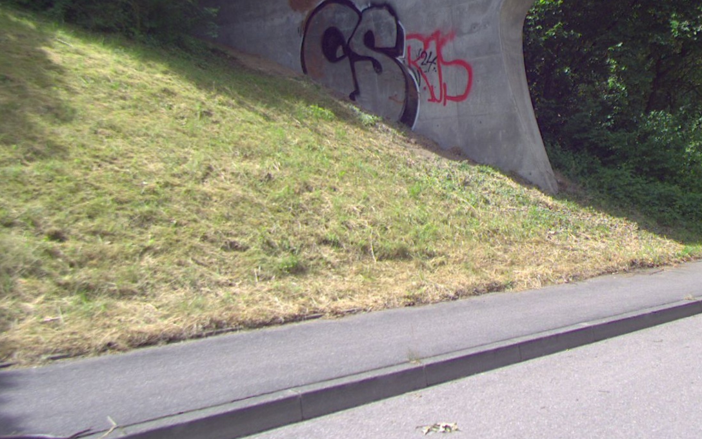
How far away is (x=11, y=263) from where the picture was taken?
5.70 m

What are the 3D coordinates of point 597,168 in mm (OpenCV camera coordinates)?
(6058, -1182, 15091)

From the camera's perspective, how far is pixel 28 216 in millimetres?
6338

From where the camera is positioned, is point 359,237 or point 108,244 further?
point 359,237

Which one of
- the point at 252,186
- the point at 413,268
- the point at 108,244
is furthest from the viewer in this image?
the point at 252,186

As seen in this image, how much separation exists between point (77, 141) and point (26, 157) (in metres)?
0.69

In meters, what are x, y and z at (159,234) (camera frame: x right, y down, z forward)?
(-1.88, 0.13, 6.69)

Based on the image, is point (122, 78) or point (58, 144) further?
point (122, 78)

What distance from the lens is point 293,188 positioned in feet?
28.5

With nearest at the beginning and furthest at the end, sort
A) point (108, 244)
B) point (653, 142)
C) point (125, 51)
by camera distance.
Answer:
1. point (108, 244)
2. point (125, 51)
3. point (653, 142)

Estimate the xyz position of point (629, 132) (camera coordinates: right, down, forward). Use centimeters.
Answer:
(697, -207, 1522)

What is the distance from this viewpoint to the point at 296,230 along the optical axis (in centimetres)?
773

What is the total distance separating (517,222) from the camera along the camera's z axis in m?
9.91

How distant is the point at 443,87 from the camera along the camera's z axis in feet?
48.8

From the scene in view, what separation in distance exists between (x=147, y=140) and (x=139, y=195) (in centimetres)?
154

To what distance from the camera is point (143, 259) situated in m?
6.29

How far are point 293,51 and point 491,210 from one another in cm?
962

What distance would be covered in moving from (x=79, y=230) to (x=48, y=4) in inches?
344

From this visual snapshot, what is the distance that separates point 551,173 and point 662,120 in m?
4.00

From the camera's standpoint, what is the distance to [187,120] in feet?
31.7

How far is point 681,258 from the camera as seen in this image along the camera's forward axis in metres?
9.53

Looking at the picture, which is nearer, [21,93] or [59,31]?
[21,93]

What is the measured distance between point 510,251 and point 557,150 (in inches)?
324
